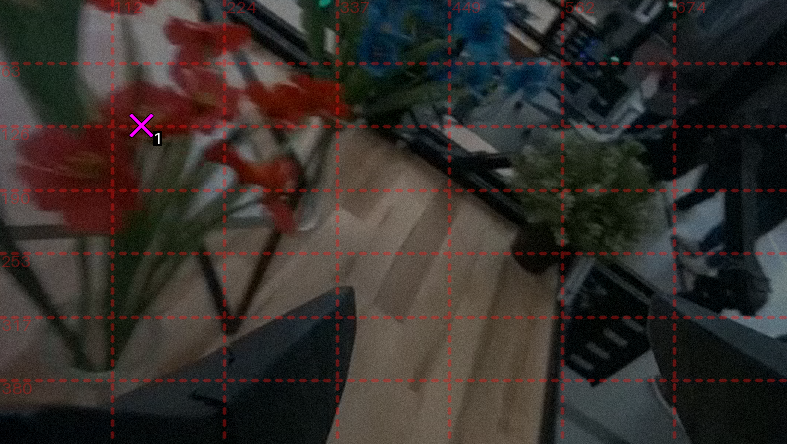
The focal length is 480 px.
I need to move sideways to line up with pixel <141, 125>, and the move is 14 cm left.
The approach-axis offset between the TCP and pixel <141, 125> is 9 cm.
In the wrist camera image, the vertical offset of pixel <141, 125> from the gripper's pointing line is 3 cm up.
